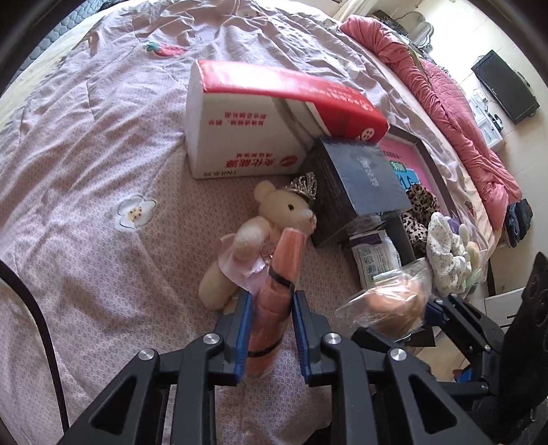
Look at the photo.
Compare the depth of point (338, 128) and point (162, 224). Which is farther? point (338, 128)
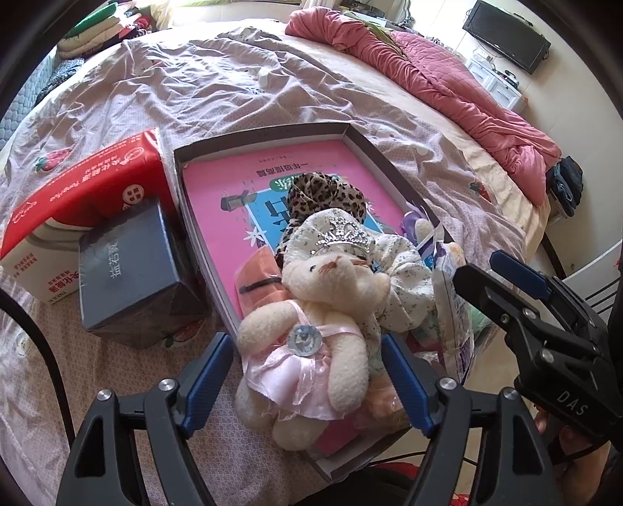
Compare the depth of point (412, 407) and point (498, 257). Which is farther? point (498, 257)
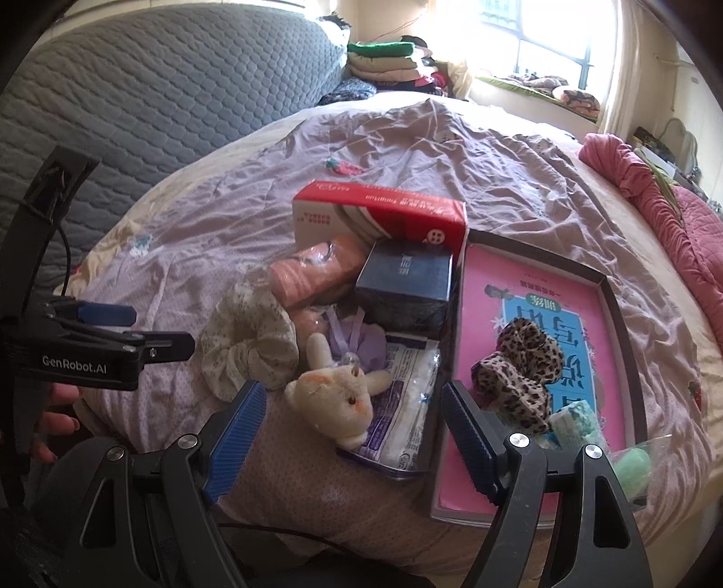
Compare the depth of point (185, 367) and point (546, 260). Which is farther? point (546, 260)
